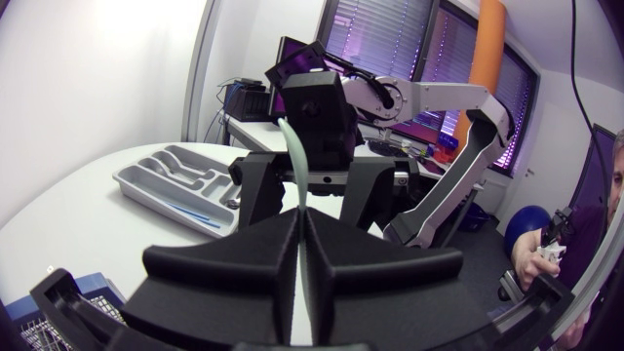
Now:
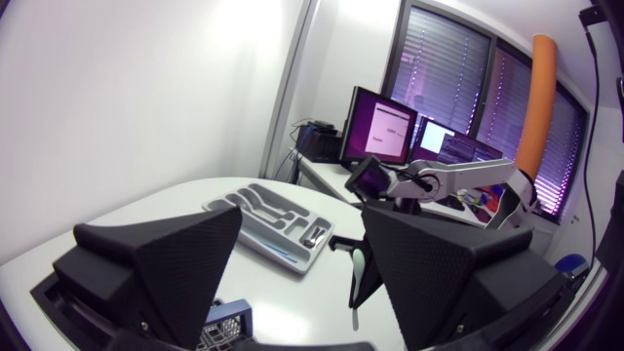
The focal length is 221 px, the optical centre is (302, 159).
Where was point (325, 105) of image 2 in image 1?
[255, 65]
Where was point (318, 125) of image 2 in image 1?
[245, 82]
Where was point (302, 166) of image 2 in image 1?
[231, 127]
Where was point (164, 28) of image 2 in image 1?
out of view
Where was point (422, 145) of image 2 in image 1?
hidden
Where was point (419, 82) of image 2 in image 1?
[356, 39]
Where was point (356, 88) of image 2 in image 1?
[283, 38]
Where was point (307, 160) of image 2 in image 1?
[235, 120]
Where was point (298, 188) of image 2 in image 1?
[223, 147]
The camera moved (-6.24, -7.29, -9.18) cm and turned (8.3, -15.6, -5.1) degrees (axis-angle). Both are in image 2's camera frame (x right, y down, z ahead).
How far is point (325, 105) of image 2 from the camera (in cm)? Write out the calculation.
Match in image 1: (255, 65)
Lens distortion: too large to triangulate
Depth ≈ 225.4 cm
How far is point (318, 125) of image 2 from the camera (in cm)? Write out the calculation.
Match in image 1: (245, 82)
Lens distortion: small
Without the rotation = (245, 82) rotated by (-8.3, 15.6, 5.1) degrees = (313, 116)
Shift in y = 116 - 125 = -9 px, too small to triangulate
Depth ≈ 148.3 cm
